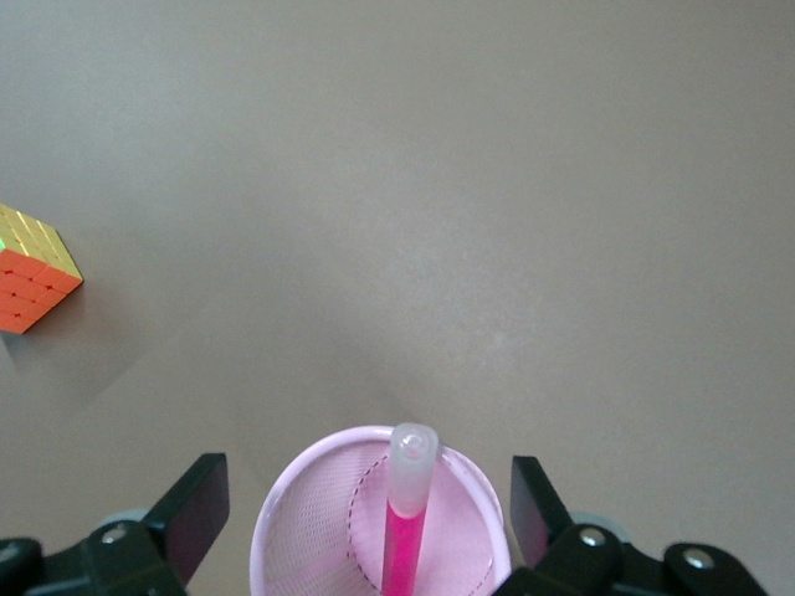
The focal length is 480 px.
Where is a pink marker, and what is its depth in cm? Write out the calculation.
Pixel: (415, 441)
Edge pixels: (388, 508), (425, 511)
Apparent size = sqrt((425 - 388)**2 + (511 - 508)**2) = 37 px
True size ~ 1.3 cm
Depth = focal length * true size / apparent size = 480 * 1.3 / 37 = 16.9 cm
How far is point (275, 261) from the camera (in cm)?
31.5
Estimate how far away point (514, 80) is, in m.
0.32
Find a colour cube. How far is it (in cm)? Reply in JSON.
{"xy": [40, 273], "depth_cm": 31.8}
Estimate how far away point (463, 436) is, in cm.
25.8
